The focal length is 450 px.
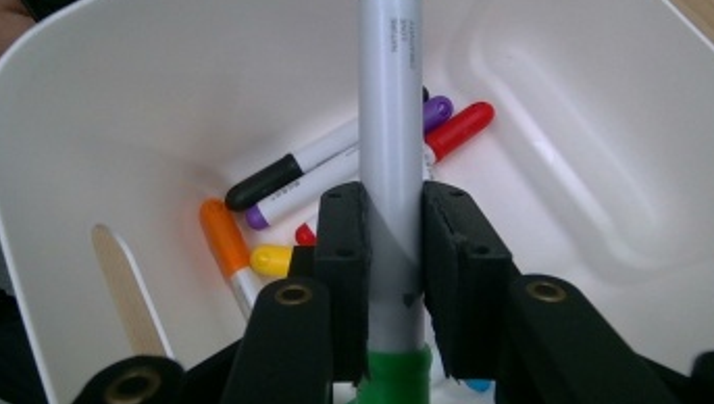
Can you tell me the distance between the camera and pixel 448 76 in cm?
27.9

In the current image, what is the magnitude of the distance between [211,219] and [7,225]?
0.412ft

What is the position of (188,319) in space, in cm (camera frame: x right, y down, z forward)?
(-7.1, 5.0, 19.2)

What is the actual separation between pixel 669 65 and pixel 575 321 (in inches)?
7.65

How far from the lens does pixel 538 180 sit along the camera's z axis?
25.8 centimetres

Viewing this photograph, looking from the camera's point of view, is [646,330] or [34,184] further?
[646,330]

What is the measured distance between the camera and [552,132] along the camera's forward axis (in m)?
0.262

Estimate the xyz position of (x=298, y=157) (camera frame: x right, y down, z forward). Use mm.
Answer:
(-33, -25, 255)

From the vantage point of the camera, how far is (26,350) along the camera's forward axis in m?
0.329

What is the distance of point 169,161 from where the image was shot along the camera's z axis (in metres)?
0.218

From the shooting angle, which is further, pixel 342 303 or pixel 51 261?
pixel 51 261

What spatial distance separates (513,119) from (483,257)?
0.213 m

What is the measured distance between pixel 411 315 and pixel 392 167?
0.113 feet

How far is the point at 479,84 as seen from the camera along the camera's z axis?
0.277 metres

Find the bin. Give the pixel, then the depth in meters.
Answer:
(121, 94), 0.173 meters

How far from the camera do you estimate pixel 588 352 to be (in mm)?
59

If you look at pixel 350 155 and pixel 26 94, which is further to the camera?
pixel 350 155

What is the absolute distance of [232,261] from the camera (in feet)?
0.775
